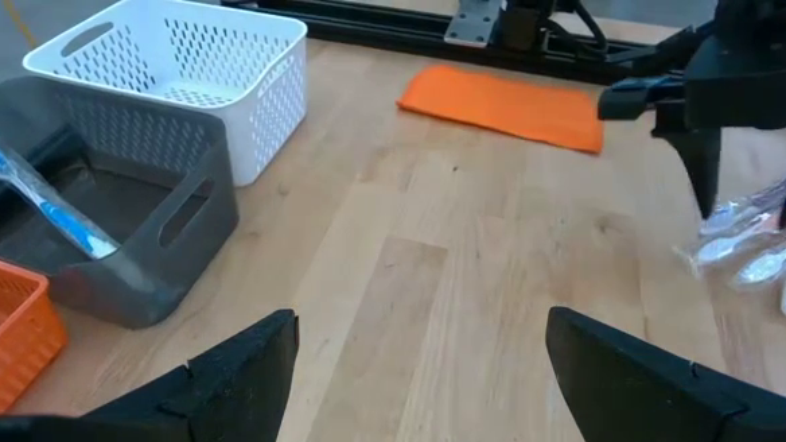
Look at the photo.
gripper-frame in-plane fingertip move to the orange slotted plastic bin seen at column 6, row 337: 0.21m left, 0.07m down.
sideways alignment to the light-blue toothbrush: 0.28m left.
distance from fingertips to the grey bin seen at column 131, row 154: 0.36m.
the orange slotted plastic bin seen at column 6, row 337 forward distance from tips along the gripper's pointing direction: 0.10m.
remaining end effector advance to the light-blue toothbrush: 0.21m.
